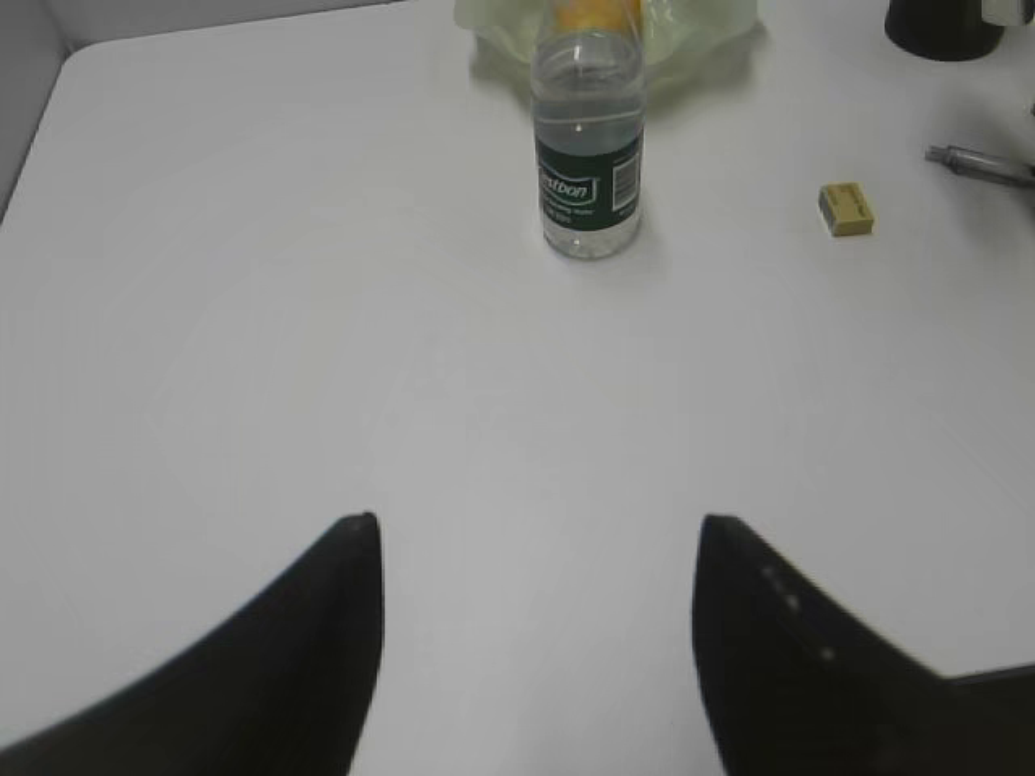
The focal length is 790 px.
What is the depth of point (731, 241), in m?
0.463
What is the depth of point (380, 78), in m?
0.591
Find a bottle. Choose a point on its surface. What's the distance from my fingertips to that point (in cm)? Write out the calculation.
Where the fingertips would meet: pixel (536, 593), depth ≈ 12.0 cm
Bottle: pixel (587, 63), depth ≈ 37.9 cm
Ahead = object depth - fingertip depth = 37.9 - 12.0 = 25.9 cm
Right of the fingertips ≈ 3.0 cm
Down from the fingertips ≈ -17.5 cm
Distance = √(ahead² + right² + down²) = √(25.9² + 3.0² + (-17.5)²) = 31.4 cm
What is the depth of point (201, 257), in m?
0.488
